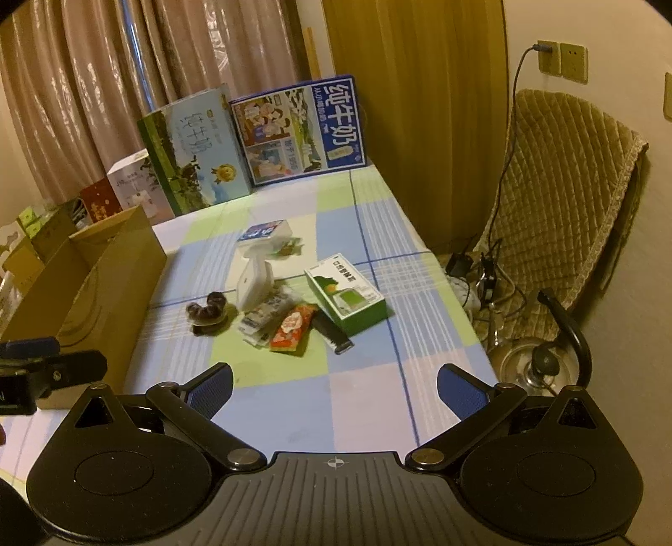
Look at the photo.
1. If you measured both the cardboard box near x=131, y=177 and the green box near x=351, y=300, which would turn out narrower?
green box
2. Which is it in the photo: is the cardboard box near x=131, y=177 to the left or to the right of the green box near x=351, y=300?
left
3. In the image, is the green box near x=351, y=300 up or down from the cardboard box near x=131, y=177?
down
